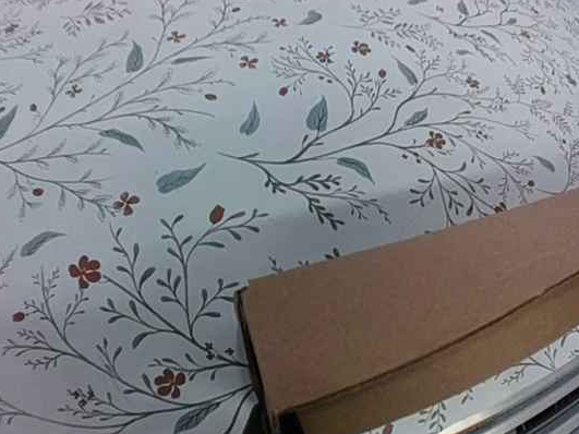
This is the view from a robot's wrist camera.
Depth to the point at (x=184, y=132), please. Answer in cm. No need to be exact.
22 cm.
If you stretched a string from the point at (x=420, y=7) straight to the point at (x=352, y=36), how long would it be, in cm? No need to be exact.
11 cm.
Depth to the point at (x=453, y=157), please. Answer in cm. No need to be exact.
25 cm.
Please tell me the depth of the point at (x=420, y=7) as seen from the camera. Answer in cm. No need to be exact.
32 cm.
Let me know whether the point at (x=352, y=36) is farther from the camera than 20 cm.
Yes.
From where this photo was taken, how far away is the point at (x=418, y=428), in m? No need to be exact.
0.18 m.
